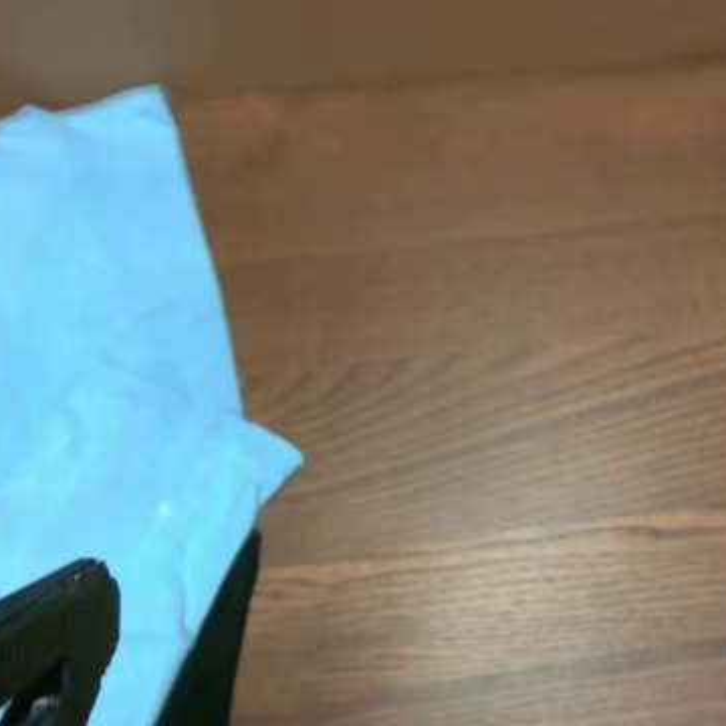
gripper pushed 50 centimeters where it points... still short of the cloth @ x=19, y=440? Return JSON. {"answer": false}
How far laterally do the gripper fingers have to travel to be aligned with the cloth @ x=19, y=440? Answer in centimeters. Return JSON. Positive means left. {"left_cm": 24.3}
